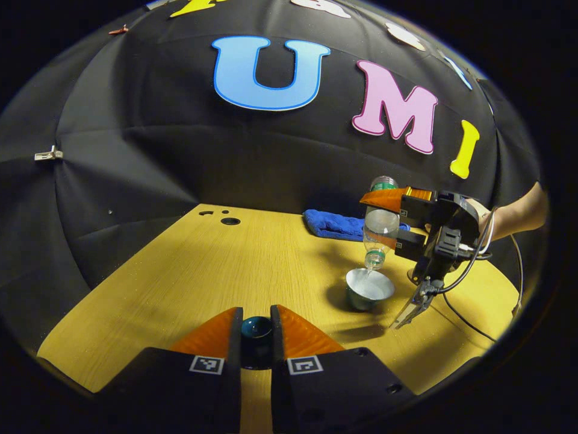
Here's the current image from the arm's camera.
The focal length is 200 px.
Compared with the lidless teacup at pixel (368, 289), is the dark teal teacup lid at pixel (256, 328) farther from the camera? Return a boolean.
false
At what distance from the camera does the blue cloth at pixel (333, 224) appear? Give it in inches.
22.3
If I'm looking through this camera, how far away is the wooden table at pixel (204, 271)? Give it in inches.
11.7
Find the real distance, not the image one, between the wooden table at pixel (204, 271) and the dark teal teacup lid at pixel (256, 328). Give it in inches.
8.9
Using depth, how far is the blue cloth at pixel (333, 224) from the lidless teacup at pixel (368, 289)? Give it in inches.
12.3
